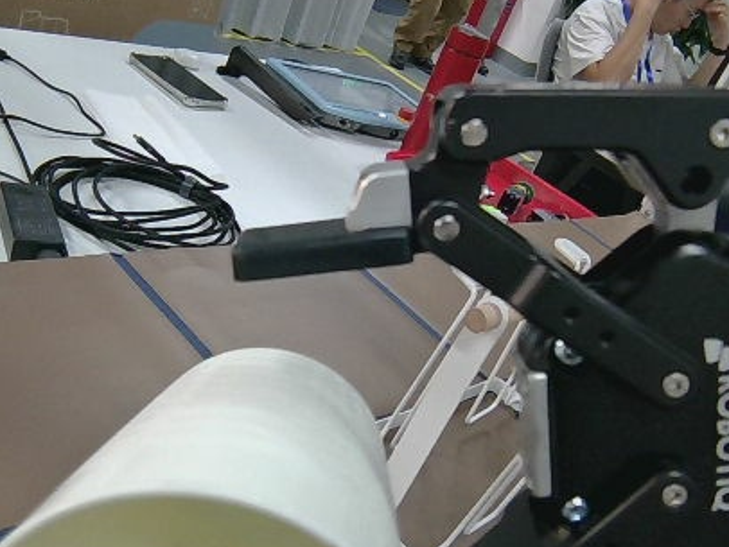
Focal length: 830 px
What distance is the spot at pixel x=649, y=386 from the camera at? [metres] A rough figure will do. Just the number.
0.17
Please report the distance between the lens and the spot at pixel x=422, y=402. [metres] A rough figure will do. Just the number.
0.47
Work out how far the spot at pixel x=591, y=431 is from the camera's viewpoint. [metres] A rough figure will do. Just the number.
0.18
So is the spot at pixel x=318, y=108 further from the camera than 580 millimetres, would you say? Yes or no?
yes
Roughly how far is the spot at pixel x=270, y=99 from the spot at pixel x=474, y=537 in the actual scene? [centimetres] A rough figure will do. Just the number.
98
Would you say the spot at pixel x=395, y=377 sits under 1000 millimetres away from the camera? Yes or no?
yes
